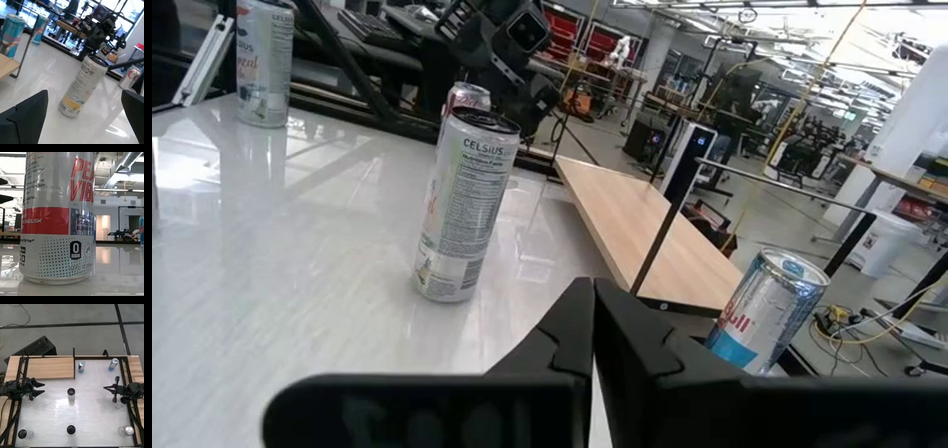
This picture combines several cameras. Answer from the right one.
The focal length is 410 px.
(1) In the direction the gripper is pointing, how far off is the can near <464, 205>?
Solution: 7.6 in
(2) Which way is the can near <464, 205> from the gripper, left or right?
Solution: Left
